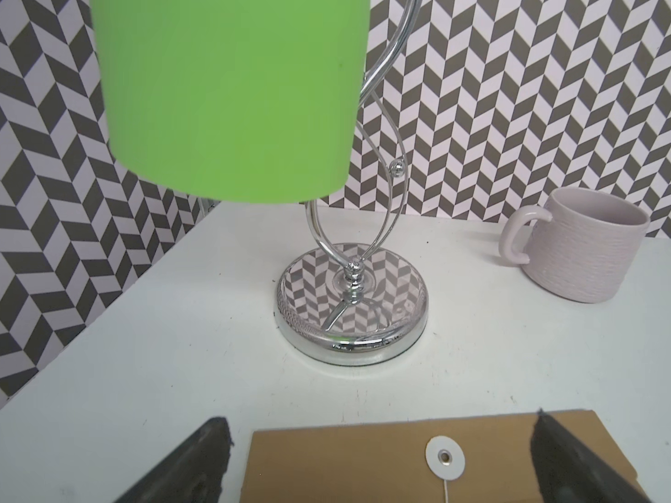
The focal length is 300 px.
Query: Does reaching the white disc mean moving the hand left or right?
Result: right
Query: what sideways move puts the gripper in line with the pale mug (metres)? Leave out the unit. Use signs: + is right.
Result: 0.219
Query: What left-right shift would put the TCP in line with the brown paper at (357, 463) (metres)? Leave out the unit. Count right as positive.
Result: -0.005
